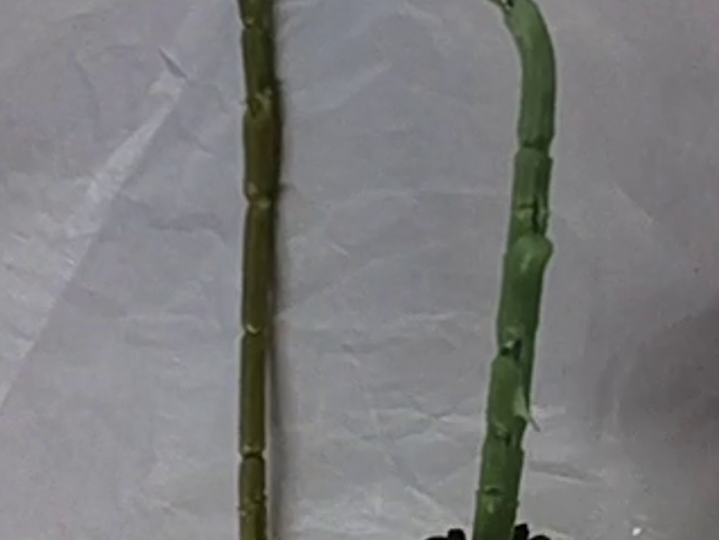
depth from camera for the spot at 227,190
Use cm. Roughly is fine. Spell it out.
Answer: Seventeen centimetres.
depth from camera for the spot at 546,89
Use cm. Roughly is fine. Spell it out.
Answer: Thirteen centimetres.
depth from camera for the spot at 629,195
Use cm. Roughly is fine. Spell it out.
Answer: Twelve centimetres.
